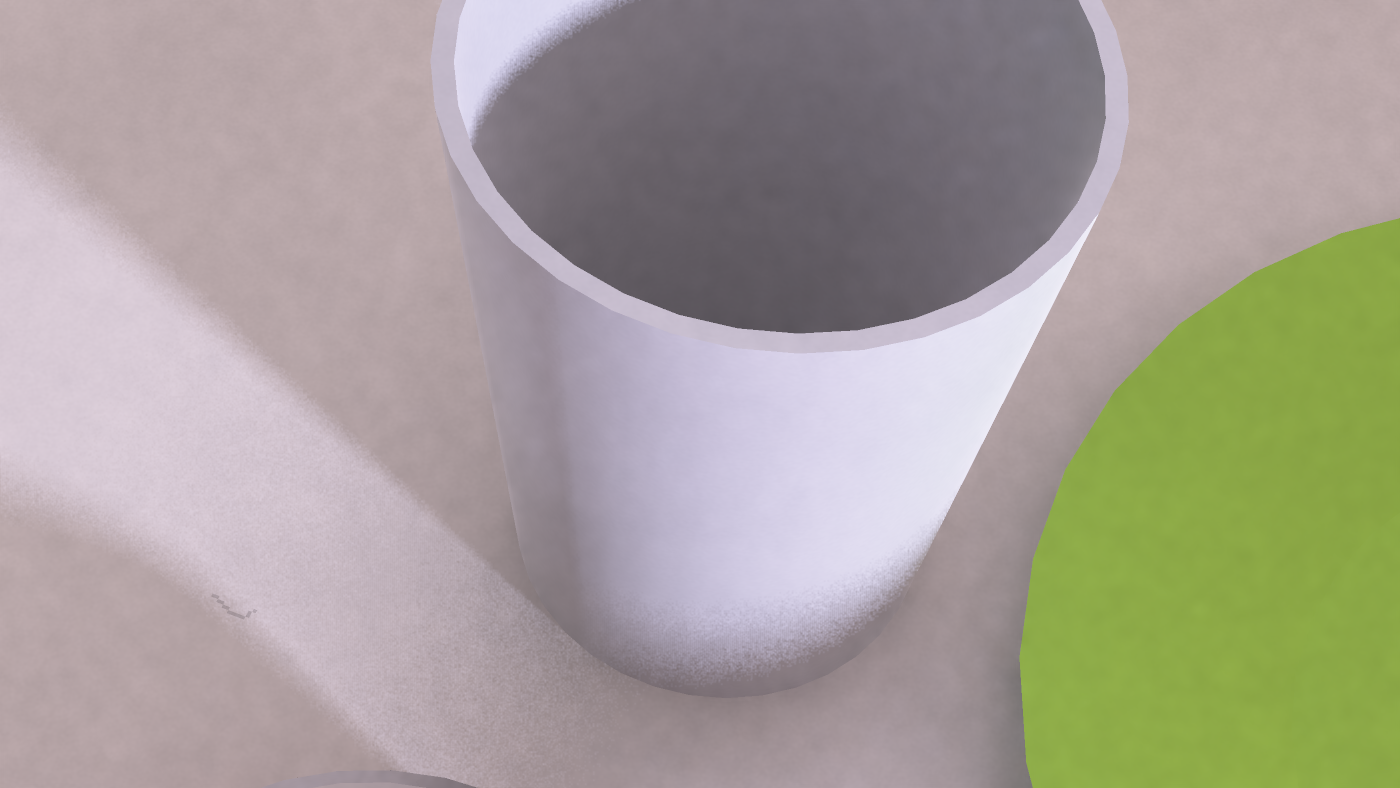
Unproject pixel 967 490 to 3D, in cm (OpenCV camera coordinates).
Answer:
(4.3, 1.5, 50.8)

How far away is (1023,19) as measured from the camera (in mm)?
436

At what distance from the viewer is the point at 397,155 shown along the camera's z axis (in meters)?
0.539

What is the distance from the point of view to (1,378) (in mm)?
507

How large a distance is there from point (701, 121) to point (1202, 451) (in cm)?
9.7

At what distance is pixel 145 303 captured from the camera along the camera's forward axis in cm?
51.7

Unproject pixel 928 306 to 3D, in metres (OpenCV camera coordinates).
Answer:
(0.035, -0.013, 0.481)

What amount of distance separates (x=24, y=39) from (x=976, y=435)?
0.201 m

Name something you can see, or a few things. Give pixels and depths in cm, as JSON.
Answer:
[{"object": "cup", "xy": [764, 217], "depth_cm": 49.0}]

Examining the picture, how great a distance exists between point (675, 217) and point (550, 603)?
6.2cm

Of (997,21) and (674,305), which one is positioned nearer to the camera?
(997,21)

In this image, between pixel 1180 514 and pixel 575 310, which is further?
pixel 1180 514

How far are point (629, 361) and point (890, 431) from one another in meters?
0.037

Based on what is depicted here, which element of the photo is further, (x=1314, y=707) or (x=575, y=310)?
(x=1314, y=707)

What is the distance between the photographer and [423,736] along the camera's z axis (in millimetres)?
476

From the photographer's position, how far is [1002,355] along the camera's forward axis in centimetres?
41.1

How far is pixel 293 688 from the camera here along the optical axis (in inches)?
18.85

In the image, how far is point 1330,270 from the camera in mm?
519
